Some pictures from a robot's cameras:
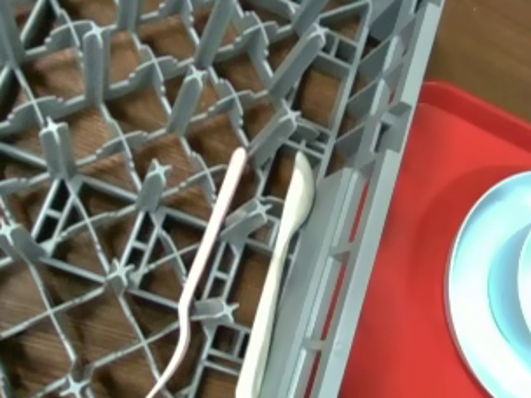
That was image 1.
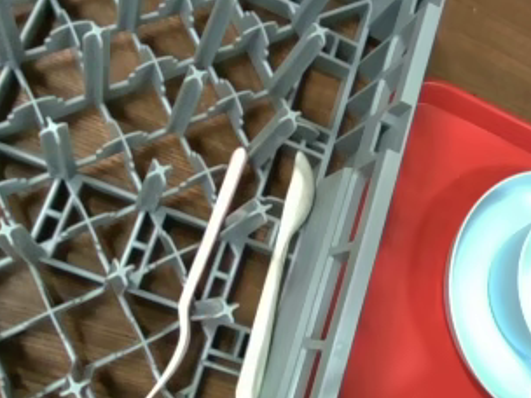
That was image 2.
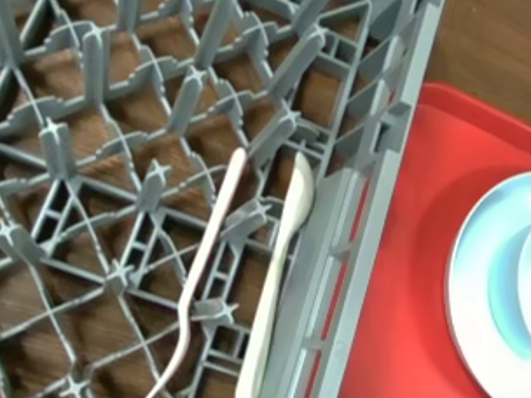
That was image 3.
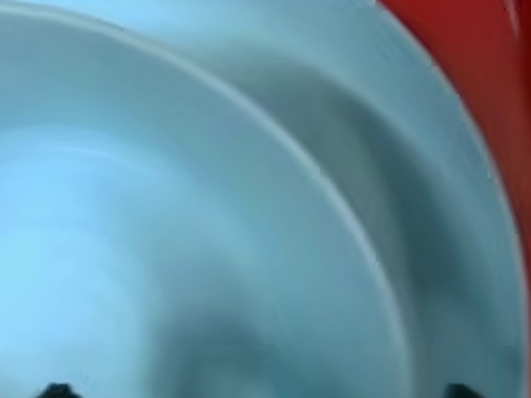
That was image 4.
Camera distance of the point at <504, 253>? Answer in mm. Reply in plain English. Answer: Measured from the camera, the point at <504, 253> is 128 millimeters away.
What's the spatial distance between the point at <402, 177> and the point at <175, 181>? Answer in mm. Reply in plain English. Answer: The actual distance between the point at <402, 177> and the point at <175, 181> is close to 52 millimeters.
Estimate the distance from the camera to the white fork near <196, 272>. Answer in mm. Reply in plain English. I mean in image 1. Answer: The white fork near <196, 272> is at a depth of 329 millimeters.
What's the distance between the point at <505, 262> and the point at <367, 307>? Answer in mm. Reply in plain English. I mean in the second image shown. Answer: In the real scene, the point at <505, 262> and the point at <367, 307> are separated by 103 millimeters, point to point.
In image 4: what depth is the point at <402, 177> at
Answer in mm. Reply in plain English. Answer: The point at <402, 177> appears at a camera distance of 131 millimeters.
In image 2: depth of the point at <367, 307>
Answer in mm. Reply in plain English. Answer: Along the camera's viewing axis, the point at <367, 307> is 380 millimeters out.
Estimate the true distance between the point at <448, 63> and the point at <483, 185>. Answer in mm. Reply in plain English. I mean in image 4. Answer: In the real scene, the point at <448, 63> and the point at <483, 185> are separated by 31 millimeters, point to point.
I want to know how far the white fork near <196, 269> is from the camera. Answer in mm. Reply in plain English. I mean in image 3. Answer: The distance from the camera to the white fork near <196, 269> is 328 millimeters.
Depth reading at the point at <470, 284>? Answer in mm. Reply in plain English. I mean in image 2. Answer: From the lens, the point at <470, 284> is about 394 millimeters away.
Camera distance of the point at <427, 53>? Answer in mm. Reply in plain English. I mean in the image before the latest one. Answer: The point at <427, 53> sits 320 millimeters from the camera.
